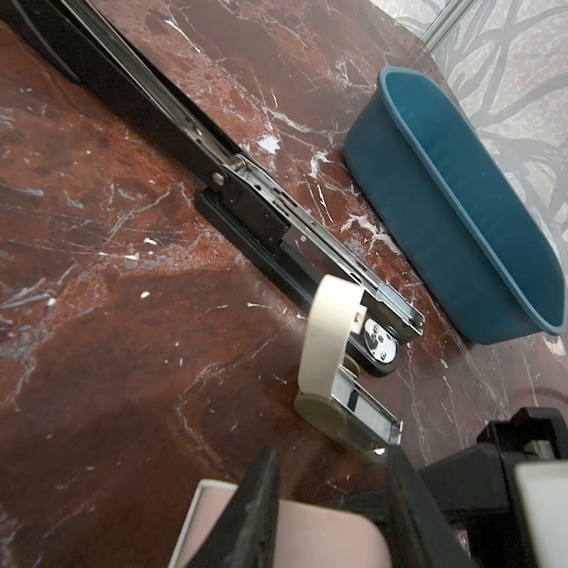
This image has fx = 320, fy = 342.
Wedging a spacer between the small cream stapler at [328, 354] and the long black stapler at [173, 137], should it be placed just right or left of the small cream stapler at [328, 354] in the image?
left
For the long black stapler at [173, 137] to have a smaller x coordinate than the small pink stapler at [310, 530], which way must the x-axis increase across the image: left or right?
right
